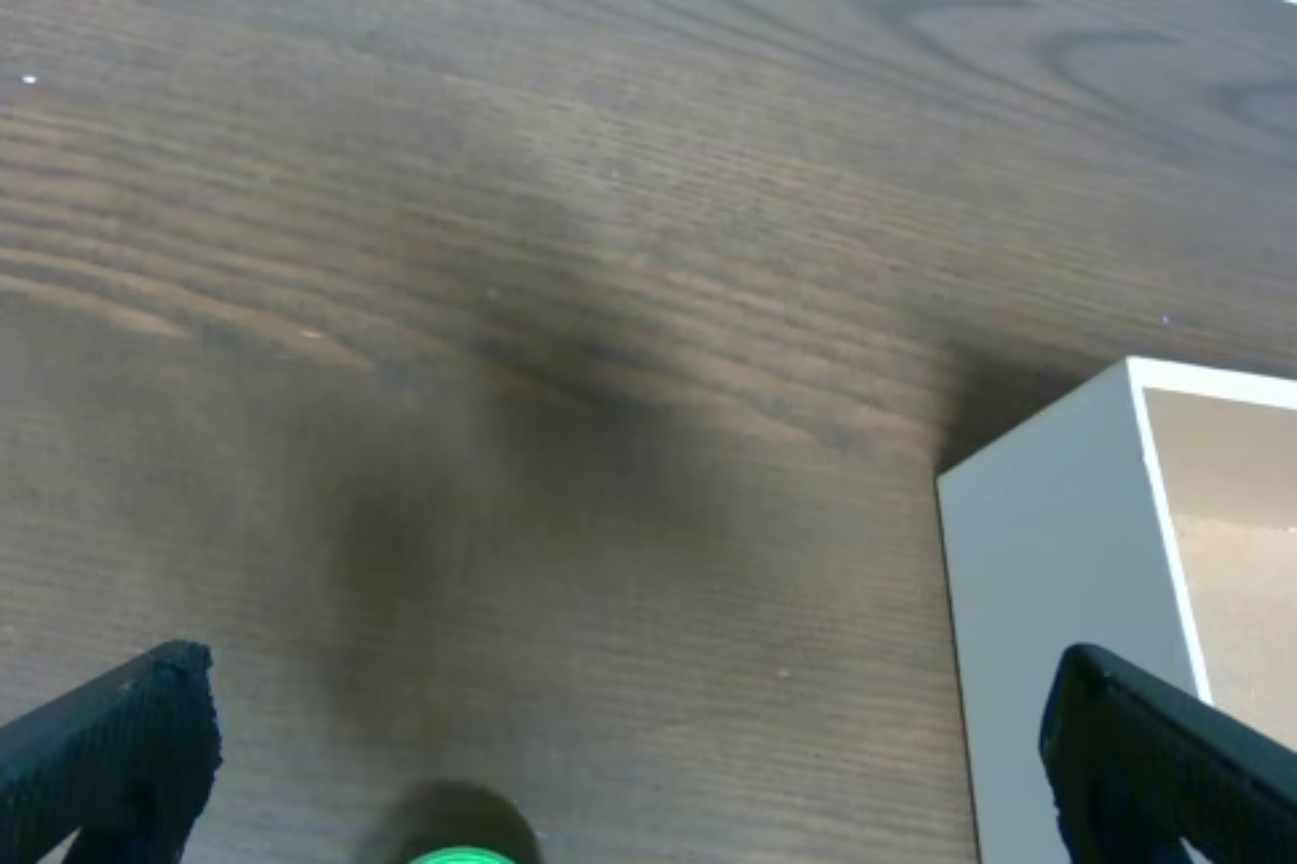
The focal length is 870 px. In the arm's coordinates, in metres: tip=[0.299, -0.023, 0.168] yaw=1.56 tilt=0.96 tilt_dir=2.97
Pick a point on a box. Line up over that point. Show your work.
Box: at (1210, 520)
Spot straight below the gripper: (478, 781)
Offset right in the picture: about 0.280 m
Offset up in the picture: about 0.098 m
Picture right, in the arm's axes = (cos(yaw), sin(yaw)) = (cos(1.56), sin(1.56)) = (0.011, 1.000)
Picture up, in the arm's axes = (-sin(yaw), cos(yaw)) = (-1.000, 0.011)
Move = offset right * picture right + offset up * picture up = 0.280 * (0.011, 1.000) + 0.098 * (-1.000, 0.011) = (-0.095, 0.281) m
New position = tip + move = (0.299, -0.023) + (-0.095, 0.281) = (0.204, 0.258) m
Length of the move = sqrt((-0.095)^2 + 0.281^2) = 0.297 m
Lined up already (within 0.02 m)? 0.297 >= 0.02, so no
